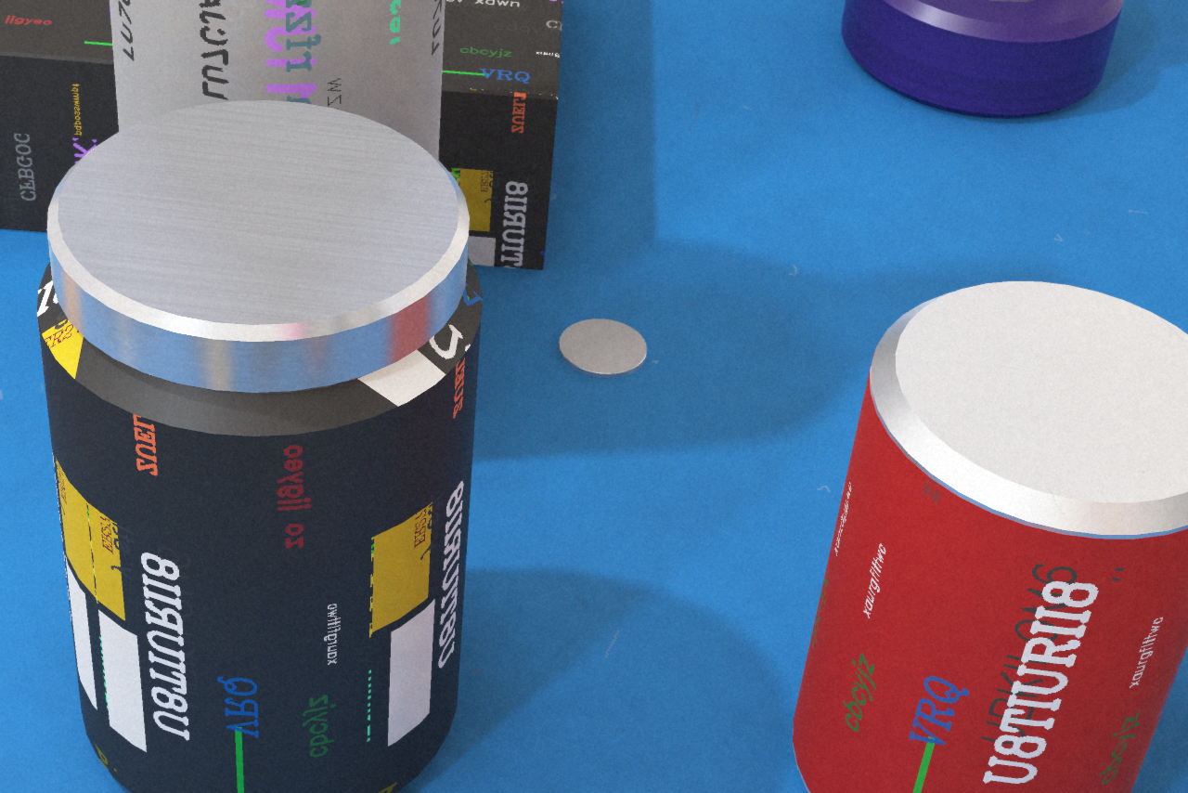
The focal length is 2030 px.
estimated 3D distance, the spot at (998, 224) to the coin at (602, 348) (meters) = 0.145
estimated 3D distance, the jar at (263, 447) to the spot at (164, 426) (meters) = 0.017
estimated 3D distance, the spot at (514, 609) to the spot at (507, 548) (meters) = 0.021
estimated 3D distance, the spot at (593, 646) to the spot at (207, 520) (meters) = 0.136
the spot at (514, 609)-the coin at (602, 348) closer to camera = spot at (514, 609)
